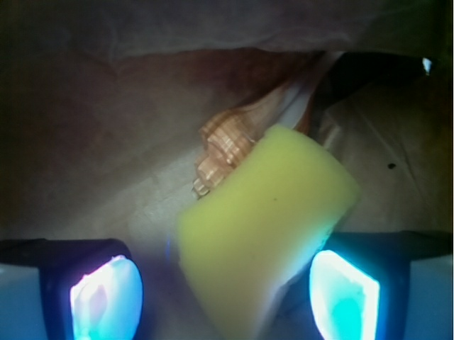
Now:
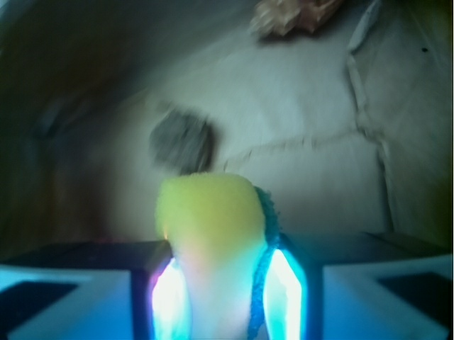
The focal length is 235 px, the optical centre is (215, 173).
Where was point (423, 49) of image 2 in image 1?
[389, 166]
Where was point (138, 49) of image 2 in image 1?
[17, 220]
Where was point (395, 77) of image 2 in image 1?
[366, 208]
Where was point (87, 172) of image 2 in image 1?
out of view
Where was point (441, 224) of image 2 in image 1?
out of view
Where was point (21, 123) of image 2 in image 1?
out of view
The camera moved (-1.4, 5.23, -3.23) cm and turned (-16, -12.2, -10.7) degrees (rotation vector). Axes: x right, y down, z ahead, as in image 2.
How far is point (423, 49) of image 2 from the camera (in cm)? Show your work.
In image 1: (389, 166)
Lens distortion: too large to triangulate
Estimated depth ≈ 10.6 cm
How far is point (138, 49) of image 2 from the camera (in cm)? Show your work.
In image 1: (17, 220)
Lens distortion: too large to triangulate
Estimated depth ≈ 13.6 cm
